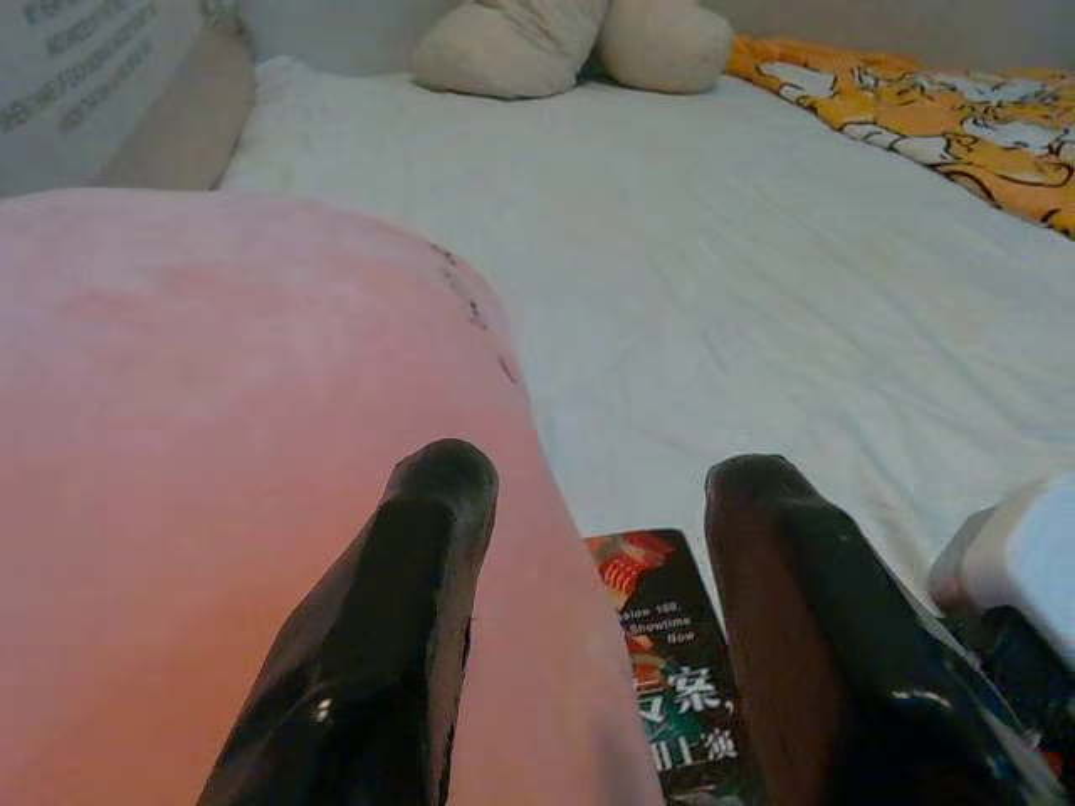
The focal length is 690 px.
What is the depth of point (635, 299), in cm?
49.9
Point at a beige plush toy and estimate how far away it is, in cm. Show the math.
Pixel: (501, 49)
Edges: (417, 49), (729, 49)
Size in pixels = 729 − 417 = 312 px
Real size ≈ 44.6 cm
Distance = focal length × real size ÷ size in pixels = 690 × 44.6 ÷ 312 = 98.6 cm
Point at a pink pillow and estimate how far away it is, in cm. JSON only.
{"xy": [225, 365], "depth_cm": 15.9}
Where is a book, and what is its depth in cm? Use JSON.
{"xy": [684, 684], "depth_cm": 24.5}
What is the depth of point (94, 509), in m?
0.120
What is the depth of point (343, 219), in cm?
26.0
